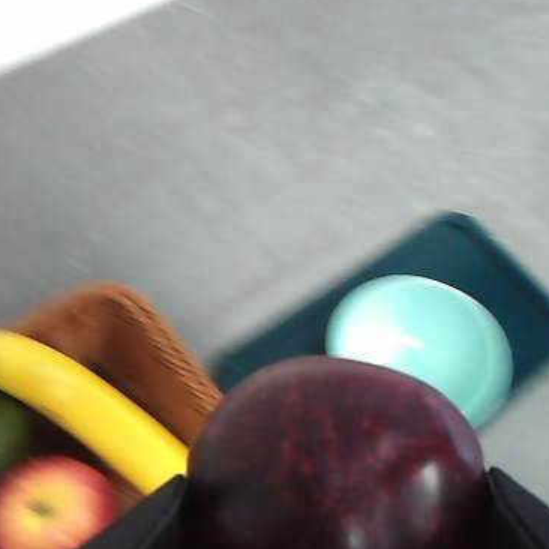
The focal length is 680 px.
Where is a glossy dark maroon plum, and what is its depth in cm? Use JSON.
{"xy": [336, 500], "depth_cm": 10.1}
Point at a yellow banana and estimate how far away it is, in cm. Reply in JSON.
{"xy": [30, 371], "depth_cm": 42.3}
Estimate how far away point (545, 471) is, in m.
0.516
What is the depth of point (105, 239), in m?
0.560
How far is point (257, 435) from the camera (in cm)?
11.1
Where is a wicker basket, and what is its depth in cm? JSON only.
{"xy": [104, 323], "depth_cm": 47.8}
